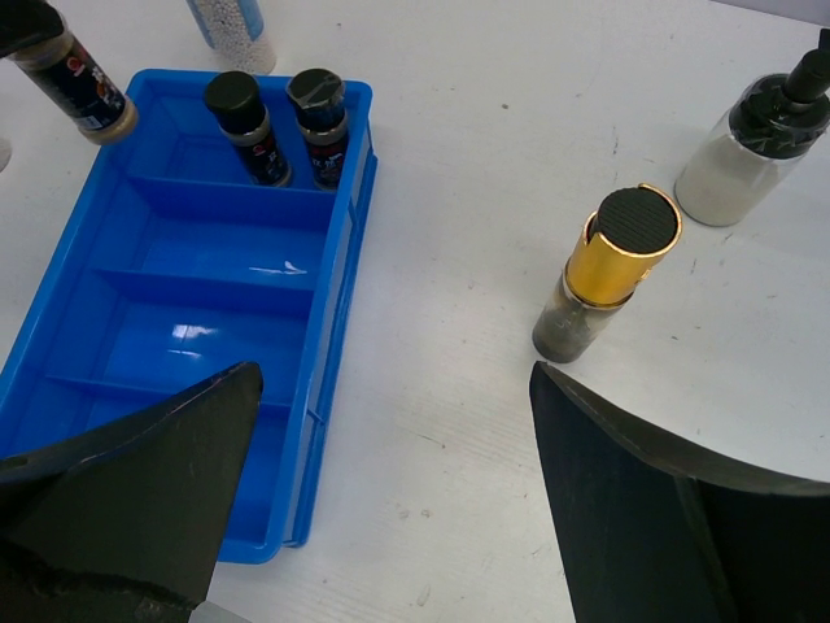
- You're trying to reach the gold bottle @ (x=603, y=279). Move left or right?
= right
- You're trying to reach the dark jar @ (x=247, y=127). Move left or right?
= left
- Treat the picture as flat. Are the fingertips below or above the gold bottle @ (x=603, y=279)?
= below
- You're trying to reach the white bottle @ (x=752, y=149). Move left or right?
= right
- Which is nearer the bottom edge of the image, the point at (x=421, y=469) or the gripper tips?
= the point at (x=421, y=469)
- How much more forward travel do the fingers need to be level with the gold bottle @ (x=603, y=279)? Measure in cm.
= 10.5
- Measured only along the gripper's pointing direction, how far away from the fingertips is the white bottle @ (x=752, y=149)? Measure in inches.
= 9.5
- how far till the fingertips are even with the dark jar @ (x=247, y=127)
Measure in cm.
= 27.3
